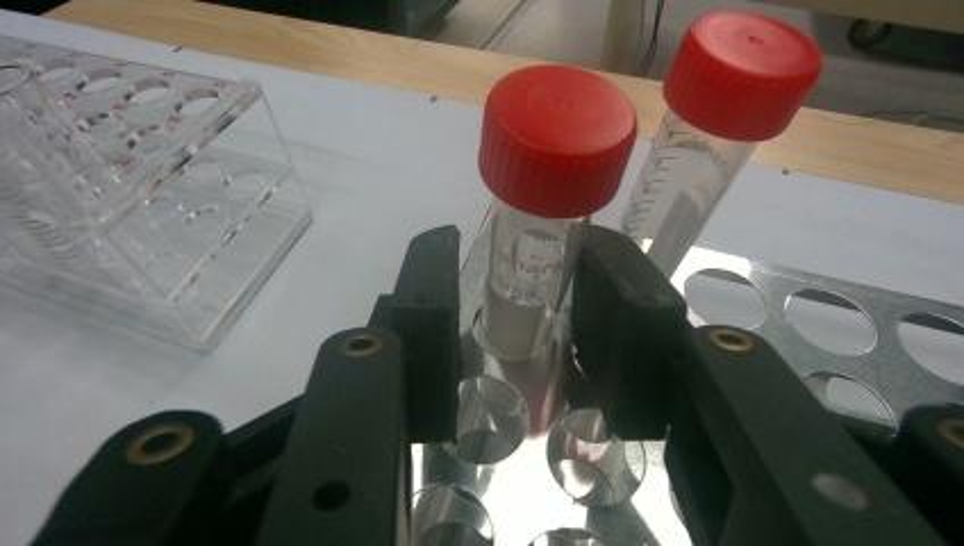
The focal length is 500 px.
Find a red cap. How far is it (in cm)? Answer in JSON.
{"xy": [560, 117], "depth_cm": 5.7}
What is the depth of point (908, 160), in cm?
29.5
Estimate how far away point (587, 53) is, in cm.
174.3
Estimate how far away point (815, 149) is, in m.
0.303
